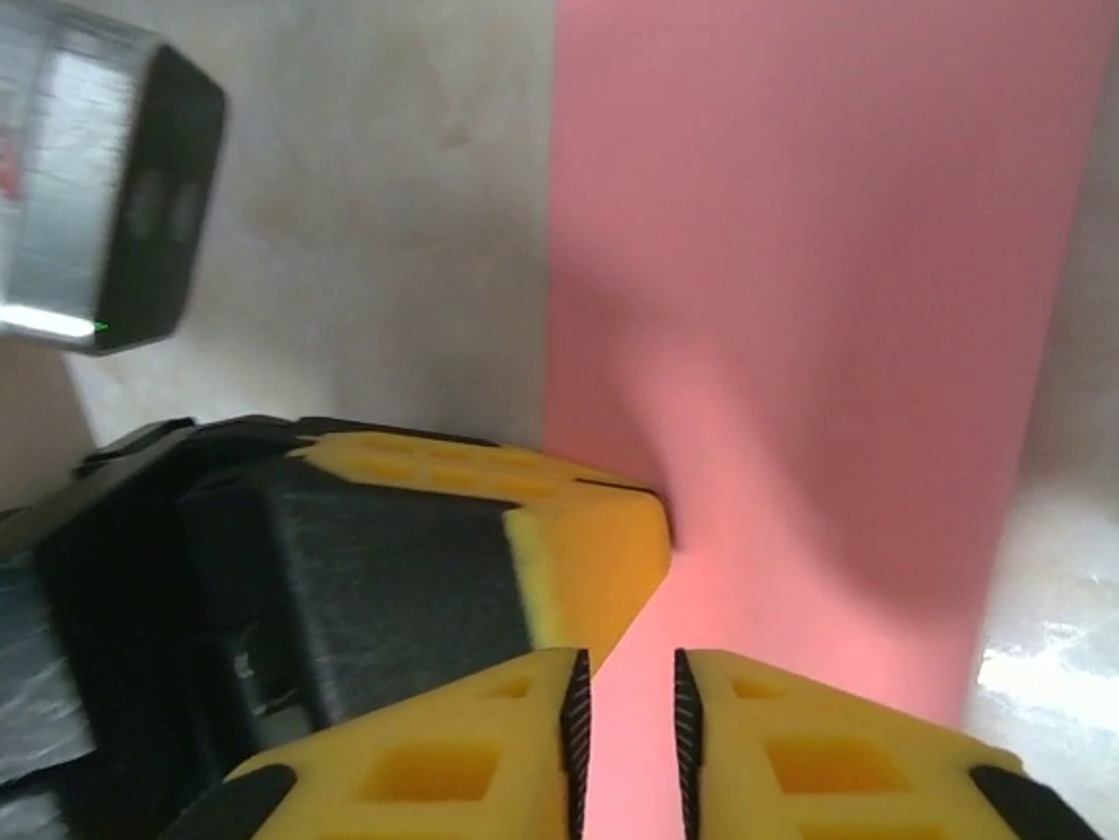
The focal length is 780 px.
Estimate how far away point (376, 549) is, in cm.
11.1
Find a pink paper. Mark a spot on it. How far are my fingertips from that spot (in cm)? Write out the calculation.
Where the fingertips would meet: at (634, 684), depth ~ 9.3 cm
Pink paper: at (819, 148), depth ~ 11.9 cm
Ahead = object depth - fingertip depth = 11.9 - 9.3 = 2.6 cm
Right of the fingertips ~ 2.9 cm
Down from the fingertips ~ -7.3 cm
Straight-line distance = sqrt(ahead**2 + right**2 + down**2) = sqrt(2.6**2 + 2.9**2 + (-7.3)**2) = 8.3 cm
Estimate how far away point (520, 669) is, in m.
0.08
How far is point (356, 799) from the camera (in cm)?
6.0
